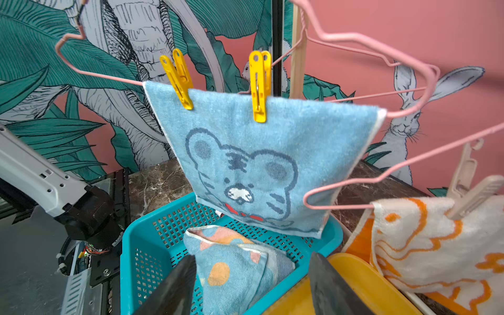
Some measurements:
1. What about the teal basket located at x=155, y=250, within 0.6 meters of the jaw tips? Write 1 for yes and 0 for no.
1
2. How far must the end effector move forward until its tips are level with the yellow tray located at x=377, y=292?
~109 millimeters
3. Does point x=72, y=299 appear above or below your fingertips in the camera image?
below
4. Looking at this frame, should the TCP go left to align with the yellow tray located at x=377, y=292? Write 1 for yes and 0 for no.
0
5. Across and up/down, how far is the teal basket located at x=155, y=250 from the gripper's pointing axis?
207 millimeters to the left, 241 millimeters down
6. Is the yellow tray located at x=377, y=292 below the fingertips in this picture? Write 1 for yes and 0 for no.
1
